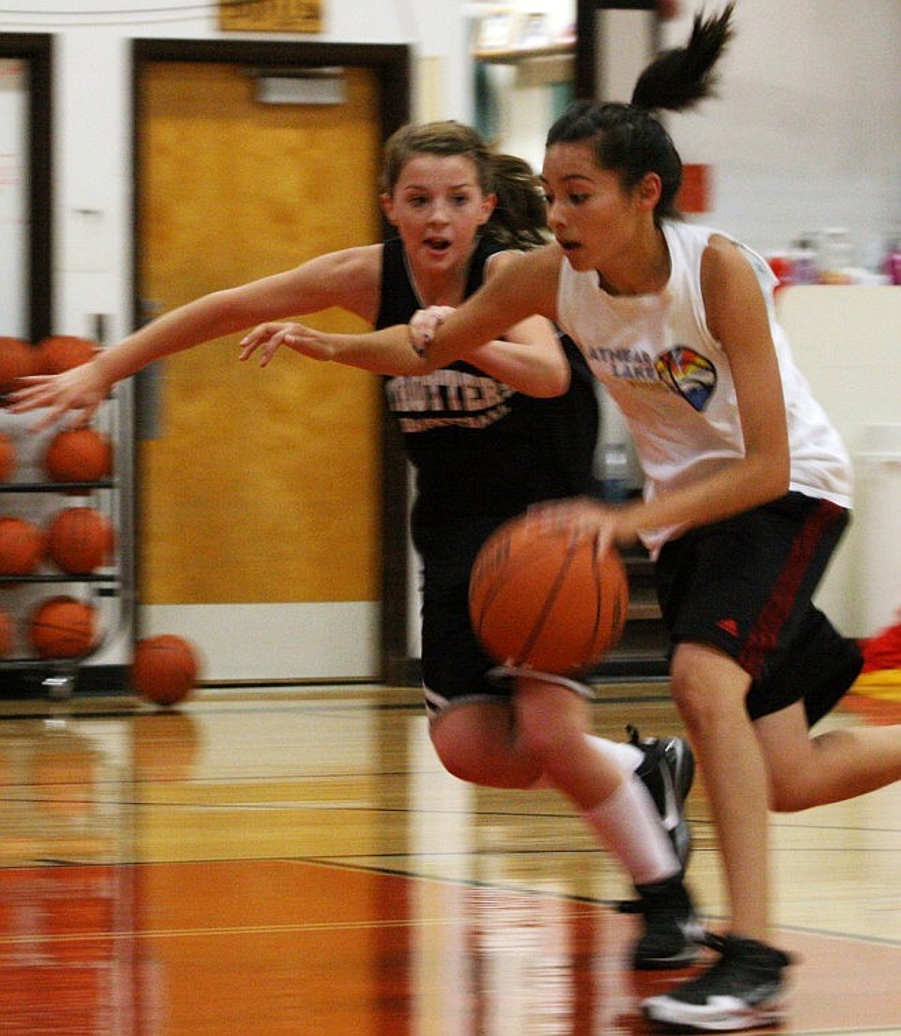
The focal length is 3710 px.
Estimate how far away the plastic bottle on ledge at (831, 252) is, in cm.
1463.3
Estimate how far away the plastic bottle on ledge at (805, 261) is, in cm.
1449.2
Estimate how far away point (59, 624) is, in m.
12.562
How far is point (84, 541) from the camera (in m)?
12.570
